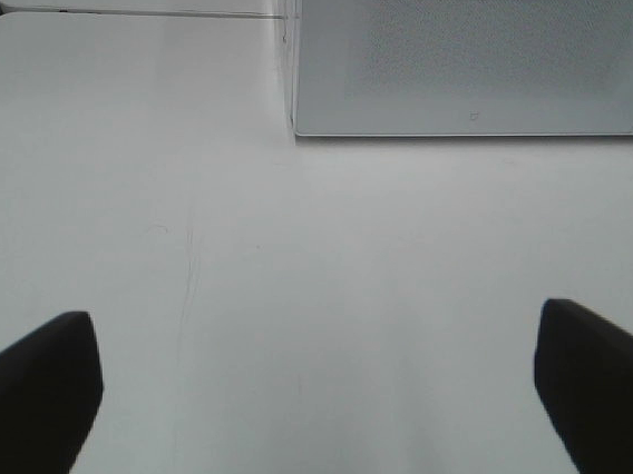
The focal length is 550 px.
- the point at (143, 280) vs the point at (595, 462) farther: point at (143, 280)
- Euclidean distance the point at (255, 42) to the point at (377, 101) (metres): 0.23
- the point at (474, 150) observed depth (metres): 0.54
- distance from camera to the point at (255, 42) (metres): 0.65
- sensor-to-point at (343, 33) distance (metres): 0.44
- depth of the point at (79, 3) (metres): 0.69
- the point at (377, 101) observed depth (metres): 0.49
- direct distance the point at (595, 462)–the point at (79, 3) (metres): 0.76
